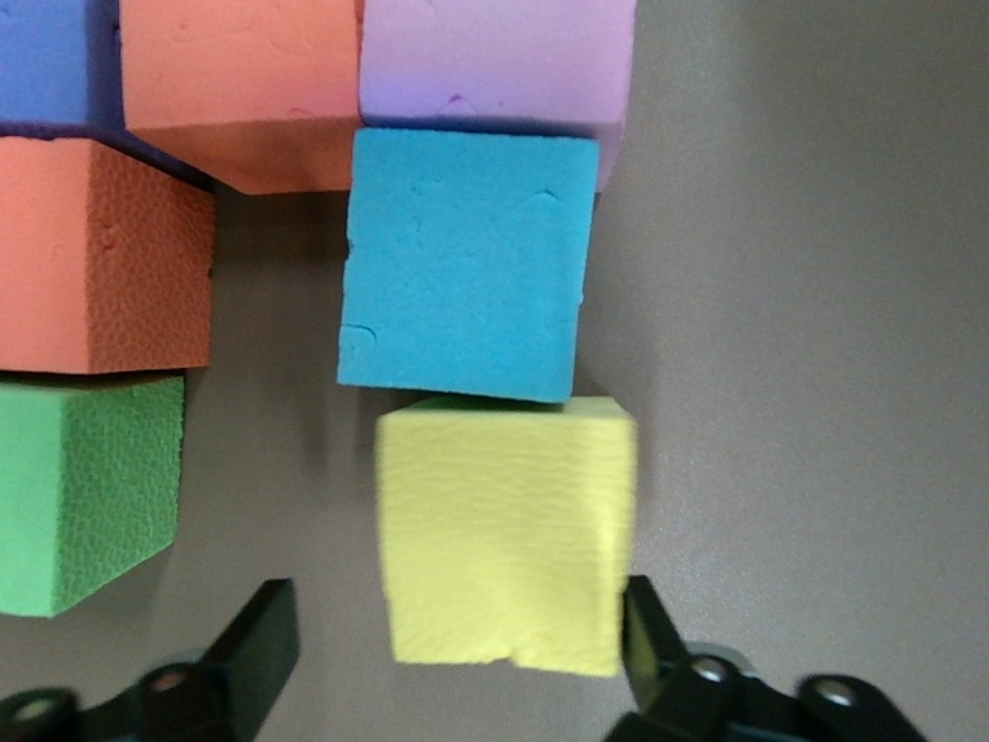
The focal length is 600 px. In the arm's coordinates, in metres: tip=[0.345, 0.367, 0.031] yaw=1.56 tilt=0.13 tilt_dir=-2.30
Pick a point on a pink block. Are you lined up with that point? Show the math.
Pink block: at (241, 85)
Where the gripper would land: (458, 591)
Gap right in the image: about -0.047 m
Gap up in the image: about 0.131 m
Image right, in the arm's axes = (cos(yaw), sin(yaw)) = (cos(1.56), sin(1.56)) = (0.011, 1.000)
Image up, in the arm's axes = (-sin(yaw), cos(yaw)) = (-1.000, 0.011)
Move = gap right * image right + gap up * image up = -0.047 * (0.011, 1.000) + 0.131 * (-1.000, 0.011) = (-0.132, -0.046) m
Goal = tip + move = (0.345, 0.367) + (-0.132, -0.046) = (0.213, 0.321) m
Length of the move = sqrt((-0.132)^2 + (-0.046)^2) = 0.140 m
Lined up (within 0.02 m)? 0.140 >= 0.02, so no
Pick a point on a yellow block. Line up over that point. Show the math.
Yellow block: at (506, 498)
Where the gripper would land: (458, 591)
Gap right in the image: about 0.016 m
Gap up in the image: about 0.032 m
Image right, in the arm's axes = (cos(yaw), sin(yaw)) = (cos(1.56), sin(1.56)) = (0.011, 1.000)
Image up, in the arm's axes = (-sin(yaw), cos(yaw)) = (-1.000, 0.011)
Move = gap right * image right + gap up * image up = 0.016 * (0.011, 1.000) + 0.032 * (-1.000, 0.011) = (-0.032, 0.016) m
Goal = tip + move = (0.345, 0.367) + (-0.032, 0.016) = (0.313, 0.383) m
Length of the move = sqrt((-0.032)^2 + 0.016^2) = 0.036 m
Lined up to begin with (within 0.02 m)? 0.036 >= 0.02, so no
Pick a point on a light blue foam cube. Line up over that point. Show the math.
Light blue foam cube: at (469, 228)
Where the gripper would land: (458, 591)
Gap right in the image: about 0.008 m
Gap up in the image: about 0.094 m
Image right, in the arm's axes = (cos(yaw), sin(yaw)) = (cos(1.56), sin(1.56)) = (0.011, 1.000)
Image up, in the arm's axes = (-sin(yaw), cos(yaw)) = (-1.000, 0.011)
Move = gap right * image right + gap up * image up = 0.008 * (0.011, 1.000) + 0.094 * (-1.000, 0.011) = (-0.094, 0.009) m
Goal = tip + move = (0.345, 0.367) + (-0.094, 0.009) = (0.251, 0.376) m
Length of the move = sqrt((-0.094)^2 + 0.009^2) = 0.094 m
Lined up to begin with (within 0.02 m)? 0.094 >= 0.02, so no
